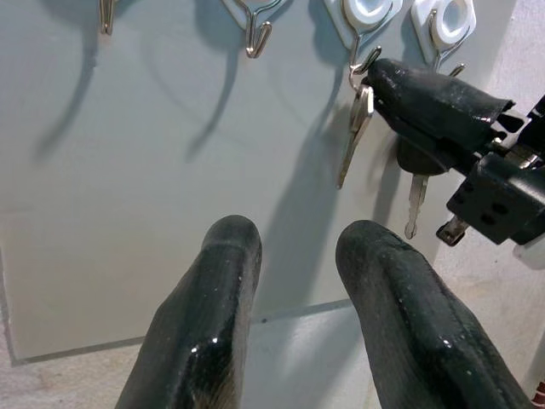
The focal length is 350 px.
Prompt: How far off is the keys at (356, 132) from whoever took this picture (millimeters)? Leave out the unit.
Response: 211

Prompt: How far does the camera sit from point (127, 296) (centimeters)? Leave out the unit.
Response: 19.1

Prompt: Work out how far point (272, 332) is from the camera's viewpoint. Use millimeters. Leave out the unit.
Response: 249

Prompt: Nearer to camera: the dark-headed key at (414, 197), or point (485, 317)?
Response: dark-headed key at (414, 197)

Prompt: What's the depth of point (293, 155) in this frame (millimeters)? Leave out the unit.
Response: 203

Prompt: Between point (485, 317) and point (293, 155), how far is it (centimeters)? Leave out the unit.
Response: 30.5

